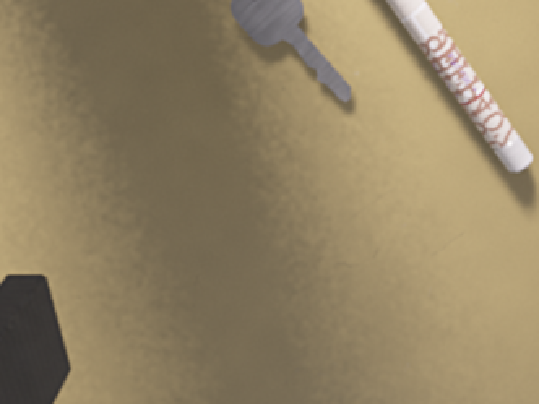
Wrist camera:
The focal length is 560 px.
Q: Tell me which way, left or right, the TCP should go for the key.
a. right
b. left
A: b
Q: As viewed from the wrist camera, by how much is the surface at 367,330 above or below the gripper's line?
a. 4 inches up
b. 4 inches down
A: b
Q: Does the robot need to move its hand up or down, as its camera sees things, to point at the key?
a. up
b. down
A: a
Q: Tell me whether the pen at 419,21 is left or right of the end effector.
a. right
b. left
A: a
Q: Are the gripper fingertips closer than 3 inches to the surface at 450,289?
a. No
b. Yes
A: a
